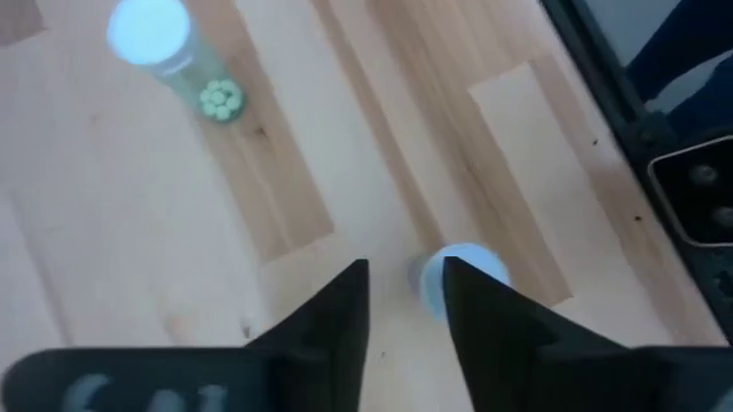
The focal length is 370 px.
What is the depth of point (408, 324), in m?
0.170
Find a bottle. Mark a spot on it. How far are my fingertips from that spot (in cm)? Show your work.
Where the fingertips would meet: pixel (404, 274), depth ~ 11.0 cm
Bottle: pixel (156, 40), depth ~ 12.0 cm
Ahead = object depth - fingertip depth = 12.0 - 11.0 = 1.0 cm
Right of the fingertips ~ -8.0 cm
Down from the fingertips ~ -7.4 cm
Straight-line distance = sqrt(ahead**2 + right**2 + down**2) = sqrt(1.0**2 + (-8.0)**2 + (-7.4)**2) = 10.9 cm
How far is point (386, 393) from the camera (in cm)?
16.6
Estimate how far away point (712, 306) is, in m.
0.171
